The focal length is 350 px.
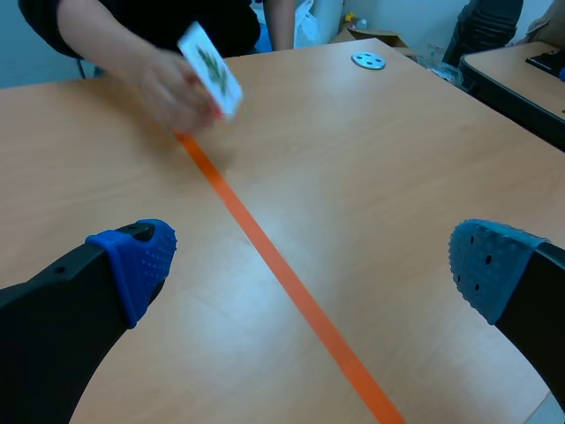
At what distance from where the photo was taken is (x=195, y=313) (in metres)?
0.32

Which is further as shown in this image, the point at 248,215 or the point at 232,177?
the point at 232,177

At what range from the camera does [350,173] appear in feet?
1.55

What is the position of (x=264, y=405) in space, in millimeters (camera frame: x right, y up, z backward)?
(-17, -150, -277)

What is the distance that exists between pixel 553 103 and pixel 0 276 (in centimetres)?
98.9

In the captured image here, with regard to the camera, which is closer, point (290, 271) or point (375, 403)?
point (375, 403)

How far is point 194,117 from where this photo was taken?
40.8 centimetres

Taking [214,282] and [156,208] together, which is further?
[156,208]

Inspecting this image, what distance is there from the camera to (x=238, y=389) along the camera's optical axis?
28.2 cm

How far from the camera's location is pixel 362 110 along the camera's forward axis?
1.899ft

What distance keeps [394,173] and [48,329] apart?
473 mm

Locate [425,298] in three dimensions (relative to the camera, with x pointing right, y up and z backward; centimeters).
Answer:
(14.7, -8.3, -36.3)

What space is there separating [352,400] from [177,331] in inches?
6.33

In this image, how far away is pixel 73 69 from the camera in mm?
967

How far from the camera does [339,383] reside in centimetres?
29.6

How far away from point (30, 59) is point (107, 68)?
630 mm

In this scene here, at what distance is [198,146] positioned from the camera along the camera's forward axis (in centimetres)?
46.4

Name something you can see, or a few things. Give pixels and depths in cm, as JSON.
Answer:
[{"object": "card", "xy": [210, 69], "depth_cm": 38.1}]
